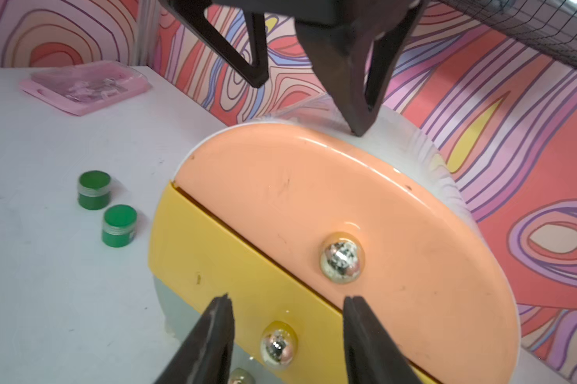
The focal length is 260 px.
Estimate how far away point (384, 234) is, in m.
0.128
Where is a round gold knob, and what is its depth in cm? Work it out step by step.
Location: (341, 256)
Edge pixels: (320, 258), (364, 258)
Apparent span = 364 - 320 = 44 px
True span ≈ 2.2 cm
Depth = focal length × true span / apparent span = 260 × 2.2 / 44 = 13.0 cm
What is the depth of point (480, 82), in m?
0.442
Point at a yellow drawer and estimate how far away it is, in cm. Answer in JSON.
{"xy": [205, 263], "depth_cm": 16.7}
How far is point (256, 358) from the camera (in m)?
0.171
